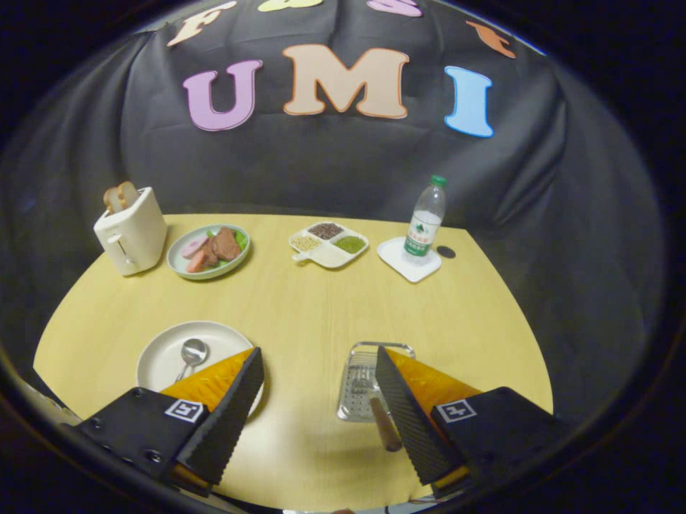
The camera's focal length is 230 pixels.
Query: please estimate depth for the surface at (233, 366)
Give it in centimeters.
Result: 10.3 cm
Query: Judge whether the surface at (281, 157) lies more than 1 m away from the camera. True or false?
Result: false
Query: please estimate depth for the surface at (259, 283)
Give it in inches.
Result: 17.9 in
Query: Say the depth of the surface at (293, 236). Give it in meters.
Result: 0.577 m
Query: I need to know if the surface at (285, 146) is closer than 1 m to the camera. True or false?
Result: true
